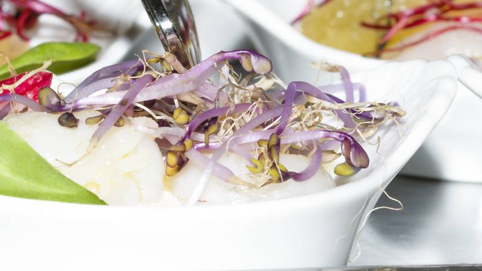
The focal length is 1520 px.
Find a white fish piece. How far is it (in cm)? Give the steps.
Location: (145, 165)
Opposite edges: (4, 120), (331, 187)
Apparent size = √((331 - 4)² + (187 - 120)²) = 334 px
Real size ≈ 4.7 cm
Distance = focal length · real size / apparent size = 1520 · 4.7 / 334 = 21.4 cm
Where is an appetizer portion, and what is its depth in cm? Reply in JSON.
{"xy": [135, 133], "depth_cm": 21.8}
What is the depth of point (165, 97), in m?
0.225
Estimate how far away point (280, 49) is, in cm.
26.5
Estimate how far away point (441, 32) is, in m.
0.268
